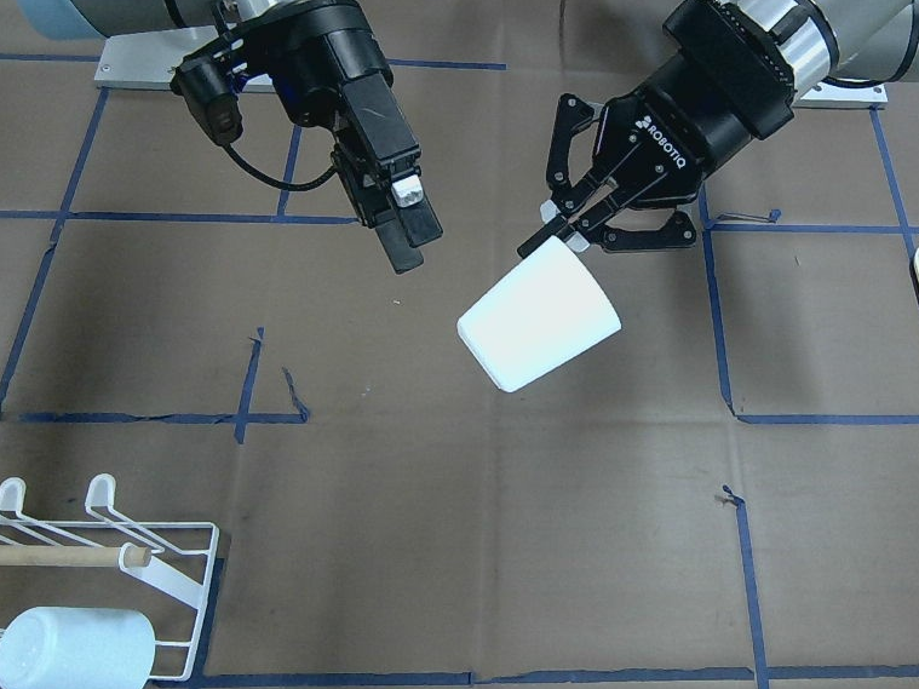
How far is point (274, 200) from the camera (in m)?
0.97
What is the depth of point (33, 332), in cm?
87.6
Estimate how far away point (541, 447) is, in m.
0.84
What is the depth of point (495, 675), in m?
0.74
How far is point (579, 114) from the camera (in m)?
0.54
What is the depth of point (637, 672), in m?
0.74
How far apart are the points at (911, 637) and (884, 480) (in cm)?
14.6
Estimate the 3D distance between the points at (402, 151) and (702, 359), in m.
0.50
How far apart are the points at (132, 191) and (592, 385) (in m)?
0.57
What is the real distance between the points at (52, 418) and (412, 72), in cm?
57.0
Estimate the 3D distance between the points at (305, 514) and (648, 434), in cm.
34.2
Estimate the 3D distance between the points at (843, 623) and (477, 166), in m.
0.62
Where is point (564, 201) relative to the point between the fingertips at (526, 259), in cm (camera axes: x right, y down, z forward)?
2.5, -3.6, -1.0
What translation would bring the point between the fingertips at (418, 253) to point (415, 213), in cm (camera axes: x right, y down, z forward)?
0.8, -2.2, -5.4
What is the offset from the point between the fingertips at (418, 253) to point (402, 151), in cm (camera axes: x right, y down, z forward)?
0.2, -5.7, -6.7
